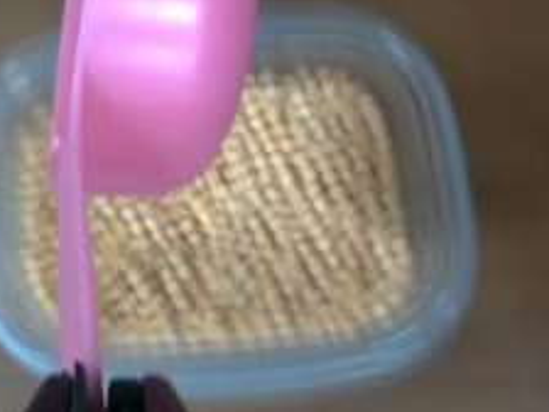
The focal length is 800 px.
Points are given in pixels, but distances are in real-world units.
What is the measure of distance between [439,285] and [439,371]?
75 mm

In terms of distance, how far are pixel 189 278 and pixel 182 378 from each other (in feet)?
0.16

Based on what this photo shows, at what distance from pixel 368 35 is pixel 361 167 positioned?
54 mm

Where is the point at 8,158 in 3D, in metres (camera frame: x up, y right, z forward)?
(0.016, -0.093, 0.269)

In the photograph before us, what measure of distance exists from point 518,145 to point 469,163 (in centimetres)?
2.1

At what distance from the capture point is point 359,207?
0.30m

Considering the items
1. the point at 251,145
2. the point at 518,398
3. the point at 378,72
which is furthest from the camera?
the point at 518,398

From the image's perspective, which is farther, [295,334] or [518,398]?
[518,398]

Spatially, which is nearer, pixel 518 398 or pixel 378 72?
pixel 378 72

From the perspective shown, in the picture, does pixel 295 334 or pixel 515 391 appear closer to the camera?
pixel 295 334

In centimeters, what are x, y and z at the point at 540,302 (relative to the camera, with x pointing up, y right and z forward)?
(-3.6, 9.9, 33.6)

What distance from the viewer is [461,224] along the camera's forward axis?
10.38 inches

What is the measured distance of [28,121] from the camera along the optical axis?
0.893 feet

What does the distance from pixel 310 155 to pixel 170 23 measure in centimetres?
18.3

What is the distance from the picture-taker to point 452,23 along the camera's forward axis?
0.35 meters

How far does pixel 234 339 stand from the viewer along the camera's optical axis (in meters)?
0.28

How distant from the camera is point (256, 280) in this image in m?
0.29

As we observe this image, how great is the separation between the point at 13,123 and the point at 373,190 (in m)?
0.13

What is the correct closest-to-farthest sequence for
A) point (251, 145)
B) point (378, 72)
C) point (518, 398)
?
point (378, 72)
point (251, 145)
point (518, 398)

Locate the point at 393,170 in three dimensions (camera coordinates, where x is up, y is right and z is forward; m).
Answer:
(0.013, 0.041, 0.299)

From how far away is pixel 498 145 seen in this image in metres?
0.34

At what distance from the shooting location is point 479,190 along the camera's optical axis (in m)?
0.34

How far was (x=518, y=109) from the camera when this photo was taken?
34.6 centimetres
